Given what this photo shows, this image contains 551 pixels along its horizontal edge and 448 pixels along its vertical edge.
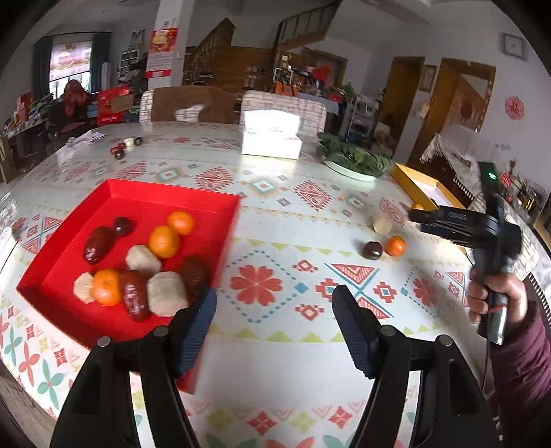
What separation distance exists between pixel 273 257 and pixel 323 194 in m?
0.20

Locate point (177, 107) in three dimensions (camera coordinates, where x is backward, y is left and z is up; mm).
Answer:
(-775, 446, 571)

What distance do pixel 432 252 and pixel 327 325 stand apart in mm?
287

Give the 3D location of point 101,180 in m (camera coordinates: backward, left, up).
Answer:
(-0.310, 0.349, 0.103)

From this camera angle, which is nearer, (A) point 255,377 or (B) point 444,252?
(A) point 255,377

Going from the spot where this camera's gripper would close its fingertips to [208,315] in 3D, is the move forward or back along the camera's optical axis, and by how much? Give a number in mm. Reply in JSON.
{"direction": "back", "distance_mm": 30}

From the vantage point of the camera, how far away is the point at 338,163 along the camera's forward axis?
480mm

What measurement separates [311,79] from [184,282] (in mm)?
3348

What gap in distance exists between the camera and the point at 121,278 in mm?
150

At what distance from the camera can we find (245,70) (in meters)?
2.96

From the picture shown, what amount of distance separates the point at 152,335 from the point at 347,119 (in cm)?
430.4

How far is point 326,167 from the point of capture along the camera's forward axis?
1.658ft

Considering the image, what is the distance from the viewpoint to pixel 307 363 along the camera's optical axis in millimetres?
162

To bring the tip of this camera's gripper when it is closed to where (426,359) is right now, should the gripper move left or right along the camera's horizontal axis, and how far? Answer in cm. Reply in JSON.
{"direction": "right", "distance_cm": 6.0}

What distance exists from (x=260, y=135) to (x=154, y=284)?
394 millimetres

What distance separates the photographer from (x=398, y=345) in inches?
2.42

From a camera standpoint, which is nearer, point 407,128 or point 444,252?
point 444,252

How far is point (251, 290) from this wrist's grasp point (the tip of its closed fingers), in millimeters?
89

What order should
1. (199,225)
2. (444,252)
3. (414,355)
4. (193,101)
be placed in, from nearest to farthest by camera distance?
(414,355), (199,225), (444,252), (193,101)

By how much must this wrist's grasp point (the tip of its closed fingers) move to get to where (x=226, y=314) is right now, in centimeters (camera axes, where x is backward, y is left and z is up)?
(-5.6, 4.6, -4.3)

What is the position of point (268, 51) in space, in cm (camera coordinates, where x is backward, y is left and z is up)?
(-303.0, 11.8, 353.0)

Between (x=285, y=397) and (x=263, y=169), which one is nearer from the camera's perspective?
(x=285, y=397)

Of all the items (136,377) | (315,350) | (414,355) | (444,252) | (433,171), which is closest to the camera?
(414,355)

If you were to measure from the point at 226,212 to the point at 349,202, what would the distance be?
0.774ft

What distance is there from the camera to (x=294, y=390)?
14.1 cm

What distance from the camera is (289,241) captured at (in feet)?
0.91

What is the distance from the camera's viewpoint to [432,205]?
1.316 feet
